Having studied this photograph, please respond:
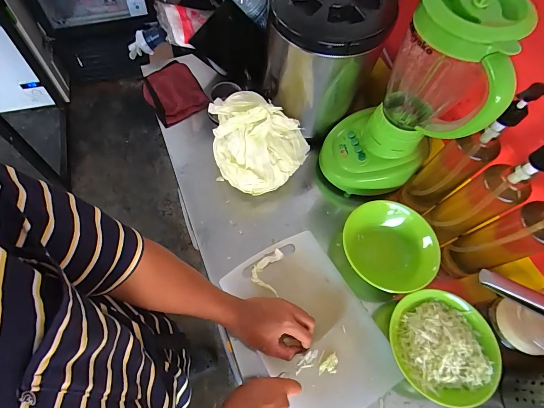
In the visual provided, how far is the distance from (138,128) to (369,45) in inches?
52.52

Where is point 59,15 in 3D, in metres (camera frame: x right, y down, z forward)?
(-0.975, -0.865, 1.386)

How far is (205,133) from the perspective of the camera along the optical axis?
73.5cm

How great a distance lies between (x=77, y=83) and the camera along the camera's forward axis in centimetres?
163.2

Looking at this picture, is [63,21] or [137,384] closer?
[137,384]

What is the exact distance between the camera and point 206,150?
0.709 m

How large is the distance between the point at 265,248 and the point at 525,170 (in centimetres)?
41.5

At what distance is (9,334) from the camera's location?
0.193 metres

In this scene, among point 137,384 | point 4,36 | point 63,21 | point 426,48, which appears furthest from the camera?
point 63,21

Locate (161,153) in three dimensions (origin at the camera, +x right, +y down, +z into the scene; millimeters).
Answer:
(-565, -258, 1578)

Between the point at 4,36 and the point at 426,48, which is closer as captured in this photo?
the point at 426,48

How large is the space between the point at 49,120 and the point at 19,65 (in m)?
0.324

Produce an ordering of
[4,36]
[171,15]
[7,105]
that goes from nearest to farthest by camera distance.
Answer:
[171,15]
[4,36]
[7,105]

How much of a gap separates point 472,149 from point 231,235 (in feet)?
1.433

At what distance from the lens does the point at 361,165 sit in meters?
0.654

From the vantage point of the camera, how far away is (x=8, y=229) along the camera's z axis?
9.56 inches

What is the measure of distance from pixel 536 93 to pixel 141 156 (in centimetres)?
149.1

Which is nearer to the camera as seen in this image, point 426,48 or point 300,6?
point 426,48

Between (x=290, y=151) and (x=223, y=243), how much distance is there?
22.5cm

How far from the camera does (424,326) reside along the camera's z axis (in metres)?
0.561

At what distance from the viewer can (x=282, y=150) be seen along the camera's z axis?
619 mm

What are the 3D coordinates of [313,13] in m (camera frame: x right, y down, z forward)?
(0.065, -0.311, 0.529)

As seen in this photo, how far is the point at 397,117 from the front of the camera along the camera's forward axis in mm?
578
